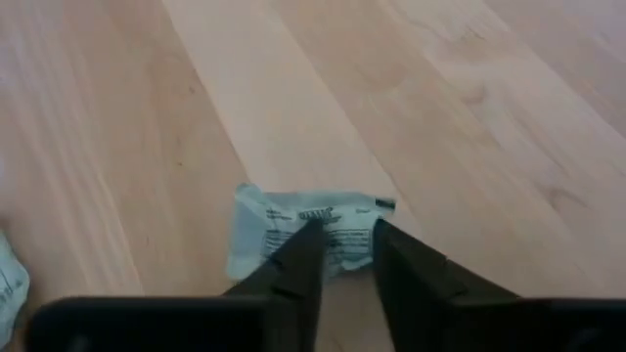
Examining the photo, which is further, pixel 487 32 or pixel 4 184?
pixel 487 32

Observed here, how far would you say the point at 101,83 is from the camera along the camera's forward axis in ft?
0.315

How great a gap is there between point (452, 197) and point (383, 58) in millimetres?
50

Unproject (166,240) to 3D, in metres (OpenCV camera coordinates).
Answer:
(-0.038, 0.016, 0.080)

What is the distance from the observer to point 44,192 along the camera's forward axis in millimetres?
83

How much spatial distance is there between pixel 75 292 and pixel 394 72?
108mm

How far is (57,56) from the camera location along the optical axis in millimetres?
96

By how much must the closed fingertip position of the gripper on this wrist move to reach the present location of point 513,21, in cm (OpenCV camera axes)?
(6.0, -7.4, 0.2)

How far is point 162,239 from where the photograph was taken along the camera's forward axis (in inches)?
3.15

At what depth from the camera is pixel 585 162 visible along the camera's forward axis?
0.093 meters

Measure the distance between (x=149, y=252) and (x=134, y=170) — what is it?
2.3 centimetres

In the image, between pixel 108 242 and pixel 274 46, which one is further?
pixel 274 46

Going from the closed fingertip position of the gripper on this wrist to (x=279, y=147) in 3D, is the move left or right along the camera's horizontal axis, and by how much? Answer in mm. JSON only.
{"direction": "left", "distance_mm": 21}

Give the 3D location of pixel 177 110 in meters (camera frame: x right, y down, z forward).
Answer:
(-0.041, -0.020, 0.095)

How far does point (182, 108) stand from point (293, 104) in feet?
0.110

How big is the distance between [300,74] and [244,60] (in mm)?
19

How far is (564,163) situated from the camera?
9.2 cm

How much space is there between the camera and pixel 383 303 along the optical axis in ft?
0.284

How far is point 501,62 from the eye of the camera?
0.106 m

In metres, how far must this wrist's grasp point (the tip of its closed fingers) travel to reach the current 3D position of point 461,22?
0.083

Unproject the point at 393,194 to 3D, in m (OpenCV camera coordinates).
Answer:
(0.022, 0.005, 0.087)

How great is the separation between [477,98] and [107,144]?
0.114 metres

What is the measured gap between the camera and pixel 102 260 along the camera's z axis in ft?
0.256

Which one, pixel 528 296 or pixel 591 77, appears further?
pixel 591 77

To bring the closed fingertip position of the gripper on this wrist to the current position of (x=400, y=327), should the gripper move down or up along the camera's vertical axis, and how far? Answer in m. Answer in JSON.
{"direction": "down", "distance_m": 0.019}
